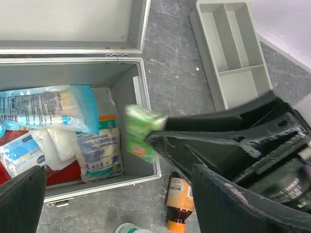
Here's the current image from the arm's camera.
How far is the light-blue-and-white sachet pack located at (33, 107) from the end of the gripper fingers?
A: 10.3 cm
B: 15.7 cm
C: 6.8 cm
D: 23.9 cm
D

